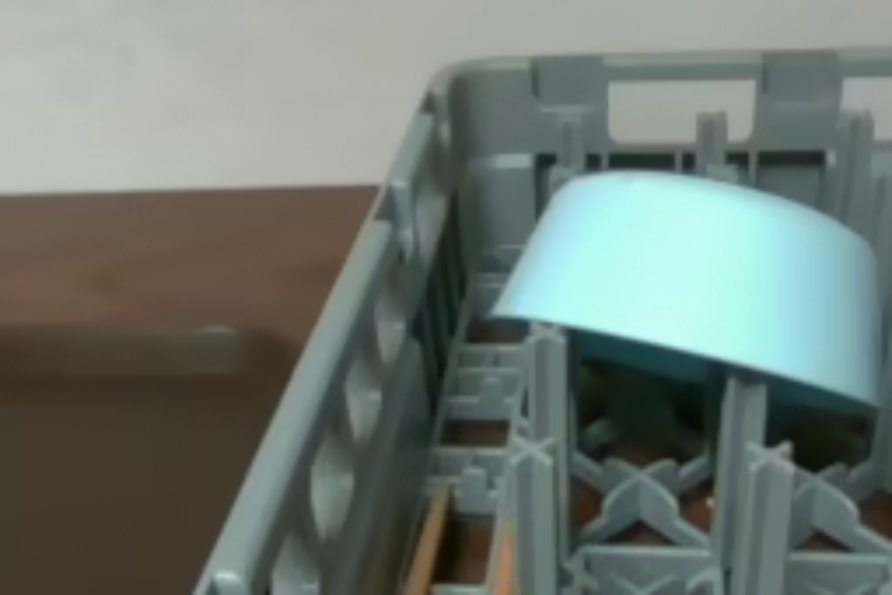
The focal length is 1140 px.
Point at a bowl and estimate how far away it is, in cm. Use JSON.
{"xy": [697, 281], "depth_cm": 29.2}
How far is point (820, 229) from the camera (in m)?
0.31
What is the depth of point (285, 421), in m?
0.26
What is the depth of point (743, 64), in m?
0.45
